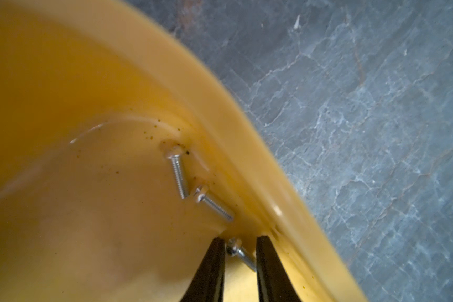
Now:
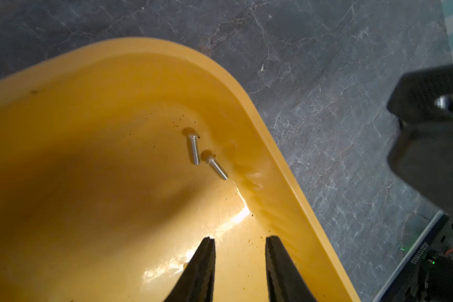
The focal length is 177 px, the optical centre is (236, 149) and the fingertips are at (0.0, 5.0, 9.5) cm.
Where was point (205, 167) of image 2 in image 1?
[196, 205]
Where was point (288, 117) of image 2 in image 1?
[342, 108]
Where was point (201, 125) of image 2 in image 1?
[188, 134]
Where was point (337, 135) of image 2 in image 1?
[430, 131]
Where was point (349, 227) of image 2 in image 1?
[436, 273]
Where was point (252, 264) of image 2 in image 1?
out of view
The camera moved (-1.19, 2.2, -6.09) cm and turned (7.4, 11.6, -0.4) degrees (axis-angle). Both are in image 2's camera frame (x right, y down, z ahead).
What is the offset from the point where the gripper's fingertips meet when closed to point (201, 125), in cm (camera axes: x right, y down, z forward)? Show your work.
Same point in image 1: (188, 134)
Lens distortion: small
With the camera's turn undone = (188, 134) rotated by (-7.4, -11.6, 0.4) degrees = (147, 156)
Disparity in x = 147 - 201 = -54 px
Pixels from centre = 147 - 236 = -89 px
Depth = (focal length * move right - pixels from centre * move ahead) / disparity = (177 * (-1.19) - (-89) * (-6.09)) / (-54) = (-210.63 - 542.01) / (-54) = -752.64 / (-54) = 13.9 cm
Right of the camera = (x - centre x) * depth / focal length = (201 - 236) * 13.9 / 177 = -2.7 cm
Down from the camera = (y - centre y) * depth / focal length = (125 - 149) * 13.9 / 177 = -1.9 cm
Offset = (right, down, depth) - fingertips = (-2.7, -1.9, 13.9) - (0.0, 5.0, 9.5) = (-2.7, -6.9, 4.4) cm
Between the fingers? no
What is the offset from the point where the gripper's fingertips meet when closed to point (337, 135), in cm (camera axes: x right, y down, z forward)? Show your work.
Same point in image 1: (430, 131)
Lens distortion: small
With the camera's turn undone = (430, 131) rotated by (-7.4, -11.6, 0.4) degrees = (364, 156)
Disparity in x = 364 - 337 = 27 px
Pixels from centre = 364 - 236 = 128 px
Depth = (focal length * move right - pixels from centre * move ahead) / disparity = (177 * (-1.19) - 128 * (-6.09)) / 27 = (-210.63 - (-779.52)) / 27 = 568.89 / 27 = 21.1 cm
Right of the camera = (x - centre x) * depth / focal length = (337 - 236) * 21.1 / 177 = 12.0 cm
Down from the camera = (y - centre y) * depth / focal length = (135 - 149) * 21.1 / 177 = -1.7 cm
Offset = (right, down, depth) - fingertips = (12.0, -1.7, 21.1) - (0.0, 5.0, 9.5) = (12.0, -6.7, 11.6) cm
Between the fingers? no
